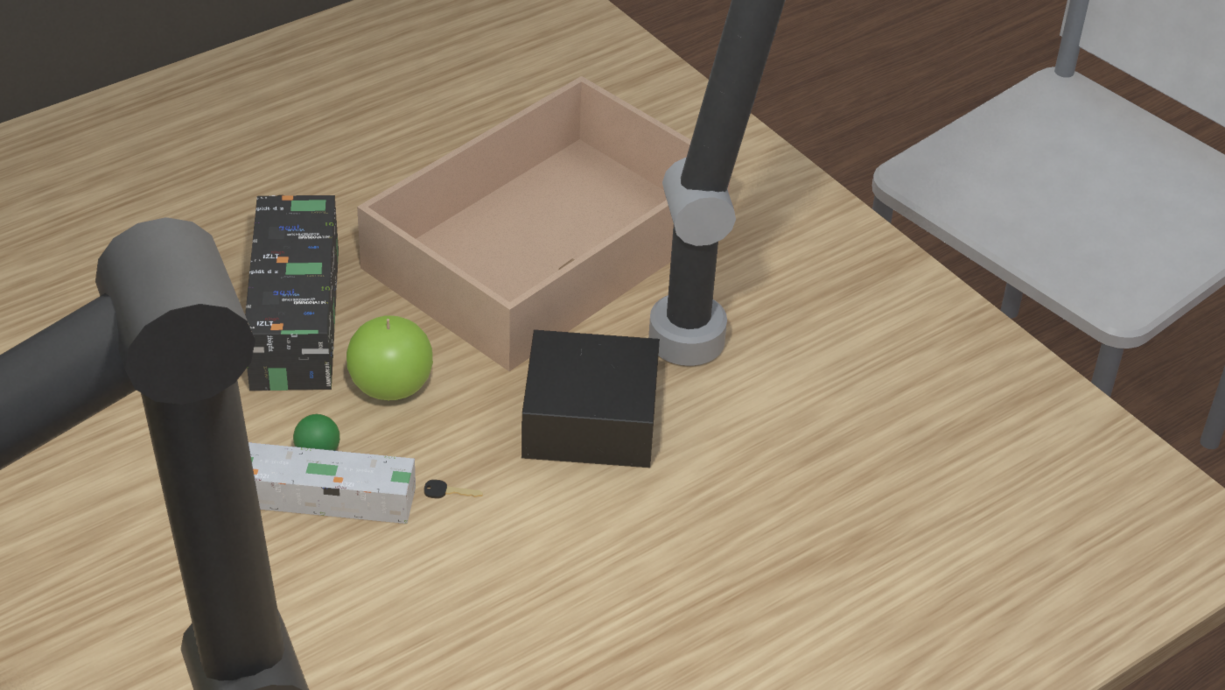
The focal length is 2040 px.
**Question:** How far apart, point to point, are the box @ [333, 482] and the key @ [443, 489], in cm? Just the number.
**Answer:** 10

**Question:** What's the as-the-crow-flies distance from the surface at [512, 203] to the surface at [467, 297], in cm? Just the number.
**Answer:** 21

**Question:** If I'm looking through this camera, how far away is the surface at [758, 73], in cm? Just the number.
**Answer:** 166

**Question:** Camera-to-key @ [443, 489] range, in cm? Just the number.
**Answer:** 173

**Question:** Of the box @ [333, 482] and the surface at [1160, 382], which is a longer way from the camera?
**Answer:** surface at [1160, 382]

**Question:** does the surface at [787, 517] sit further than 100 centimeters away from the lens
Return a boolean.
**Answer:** true

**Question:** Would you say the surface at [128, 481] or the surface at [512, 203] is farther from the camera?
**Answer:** surface at [512, 203]

